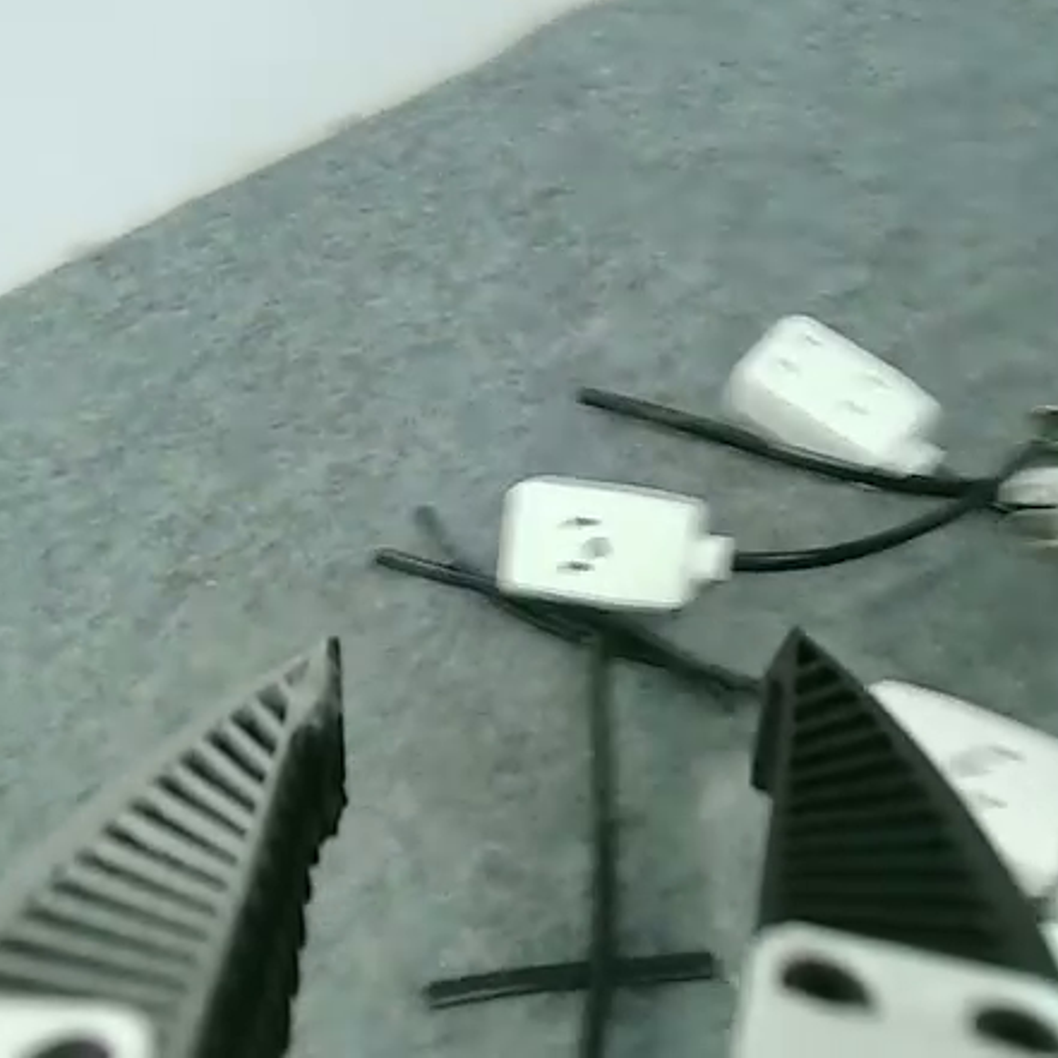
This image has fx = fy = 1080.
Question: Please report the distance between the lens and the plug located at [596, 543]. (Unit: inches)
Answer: About 11.2 inches.

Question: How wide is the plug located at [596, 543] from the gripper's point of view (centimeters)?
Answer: About 3.3 centimeters.

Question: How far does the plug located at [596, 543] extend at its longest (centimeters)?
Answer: About 6.0 centimeters.

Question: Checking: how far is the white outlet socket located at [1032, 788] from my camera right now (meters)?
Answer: About 0.230 meters.

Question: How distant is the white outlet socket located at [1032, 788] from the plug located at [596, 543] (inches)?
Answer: About 4.4 inches.

